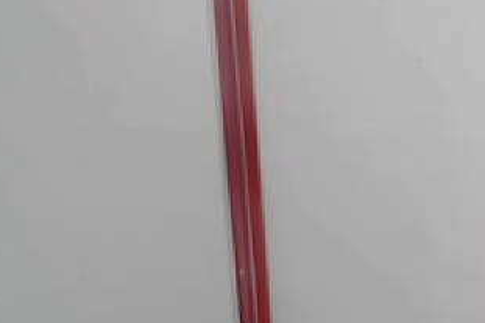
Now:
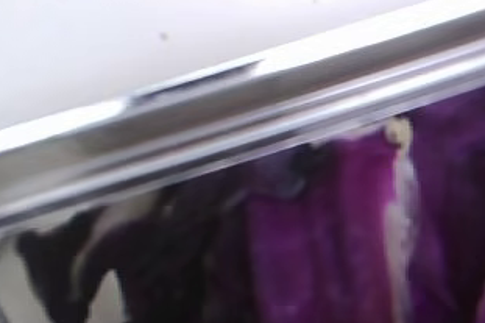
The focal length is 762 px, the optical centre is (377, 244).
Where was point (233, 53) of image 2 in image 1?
out of view
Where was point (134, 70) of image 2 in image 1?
out of view
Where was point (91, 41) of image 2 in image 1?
out of view
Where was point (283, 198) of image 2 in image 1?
out of view
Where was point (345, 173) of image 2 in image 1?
out of view
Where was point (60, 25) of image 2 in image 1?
out of view
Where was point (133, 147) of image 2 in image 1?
out of view
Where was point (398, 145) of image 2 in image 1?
out of view
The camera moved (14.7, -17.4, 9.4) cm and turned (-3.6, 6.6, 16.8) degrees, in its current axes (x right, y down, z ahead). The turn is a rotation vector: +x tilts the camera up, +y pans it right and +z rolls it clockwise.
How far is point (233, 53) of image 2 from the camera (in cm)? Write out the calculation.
In image 1: out of view, so can't triangulate
Depth ≈ 13.1 cm
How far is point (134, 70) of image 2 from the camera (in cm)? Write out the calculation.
In image 1: out of view, so can't triangulate
Depth ≈ 12.9 cm
